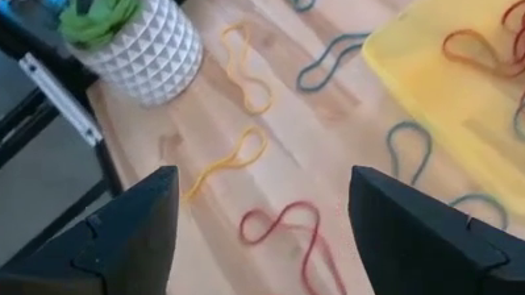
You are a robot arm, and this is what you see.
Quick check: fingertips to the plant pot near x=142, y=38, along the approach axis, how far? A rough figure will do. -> 0.38 m
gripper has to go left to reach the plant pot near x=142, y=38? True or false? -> true
